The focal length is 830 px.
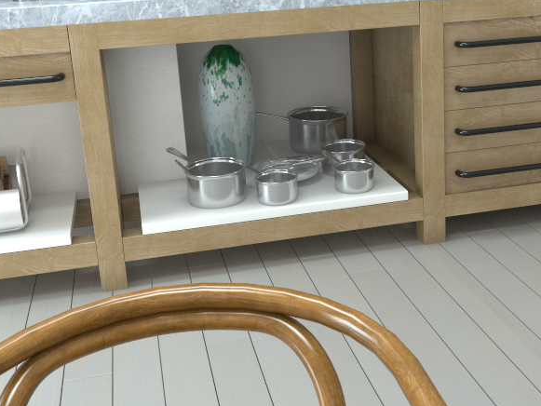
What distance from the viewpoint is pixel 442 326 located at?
8.00 ft

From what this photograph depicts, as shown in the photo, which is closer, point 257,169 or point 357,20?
point 357,20

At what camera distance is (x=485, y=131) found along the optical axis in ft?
9.53

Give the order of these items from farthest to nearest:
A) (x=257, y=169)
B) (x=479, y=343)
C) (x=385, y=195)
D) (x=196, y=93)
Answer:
(x=196, y=93) > (x=257, y=169) > (x=385, y=195) > (x=479, y=343)

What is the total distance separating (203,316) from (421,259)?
77.2 inches

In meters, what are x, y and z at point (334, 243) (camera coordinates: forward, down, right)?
(3.13, 0.15, 0.24)

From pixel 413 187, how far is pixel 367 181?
0.24 m

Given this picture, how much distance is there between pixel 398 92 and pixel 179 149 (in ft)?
3.04

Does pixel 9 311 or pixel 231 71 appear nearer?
pixel 9 311

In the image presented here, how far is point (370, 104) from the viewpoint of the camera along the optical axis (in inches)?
148

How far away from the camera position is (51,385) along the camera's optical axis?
2.32 meters

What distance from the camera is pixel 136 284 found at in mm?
2916

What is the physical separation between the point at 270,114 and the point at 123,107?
27.2 inches

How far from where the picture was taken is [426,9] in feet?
9.09

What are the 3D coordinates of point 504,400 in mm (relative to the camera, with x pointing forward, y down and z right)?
(2046, 493, 583)

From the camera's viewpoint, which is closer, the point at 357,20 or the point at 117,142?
the point at 357,20

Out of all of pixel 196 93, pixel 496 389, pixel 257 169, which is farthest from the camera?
pixel 196 93

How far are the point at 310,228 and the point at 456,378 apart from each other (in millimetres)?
930

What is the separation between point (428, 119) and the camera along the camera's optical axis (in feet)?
9.51

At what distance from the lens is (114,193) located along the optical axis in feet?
9.11

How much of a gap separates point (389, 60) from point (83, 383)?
73.1 inches

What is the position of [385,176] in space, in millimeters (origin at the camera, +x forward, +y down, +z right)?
(3156, -102, 441)

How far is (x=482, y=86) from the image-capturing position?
2854 mm
